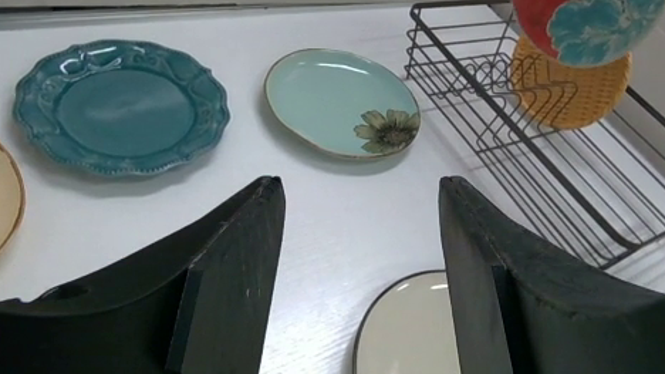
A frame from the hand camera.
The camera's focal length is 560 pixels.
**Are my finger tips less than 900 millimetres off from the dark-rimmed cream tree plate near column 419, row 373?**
yep

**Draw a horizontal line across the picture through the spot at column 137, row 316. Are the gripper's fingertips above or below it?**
above

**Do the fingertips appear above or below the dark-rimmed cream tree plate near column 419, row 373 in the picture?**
above

